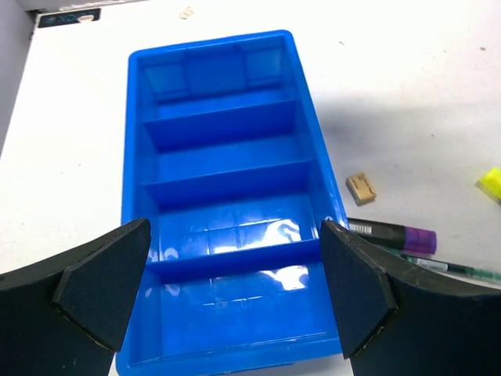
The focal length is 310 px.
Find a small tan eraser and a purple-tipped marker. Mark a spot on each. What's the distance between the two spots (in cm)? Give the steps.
Small tan eraser: at (358, 186), depth ≈ 35.9 cm
Purple-tipped marker: at (397, 236), depth ≈ 32.6 cm
Gap across the image ≈ 6.2 cm
Depth gap = 35.9 - 32.6 = 3.3 cm
Total distance = √(gap across the image² + depth gap²) = √(6.2² + 3.3²) = 7.0 cm
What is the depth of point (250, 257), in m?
0.30
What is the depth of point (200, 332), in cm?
30.8
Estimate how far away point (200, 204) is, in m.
0.37
